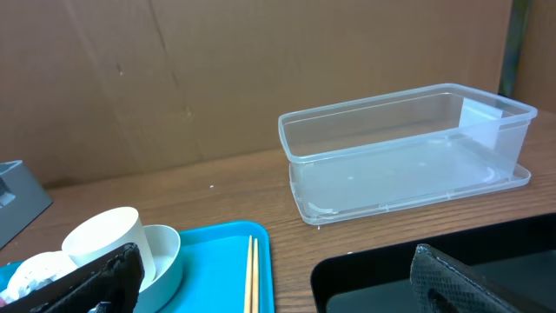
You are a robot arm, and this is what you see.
- To set a sponge in the same half of the image as the cup at (113, 229), should the robot put it in the right or left half?
- Left
- Sorting the chopstick at (252, 274) and the cup at (113, 229) by pixel x in descending order, which comes first, the cup at (113, 229) or the chopstick at (252, 274)?
- The chopstick
- If the bowl at (162, 236) were knocked straight sideways toward the farther of the photo's left and right edges, which edge would it head for, left or right?
- Right
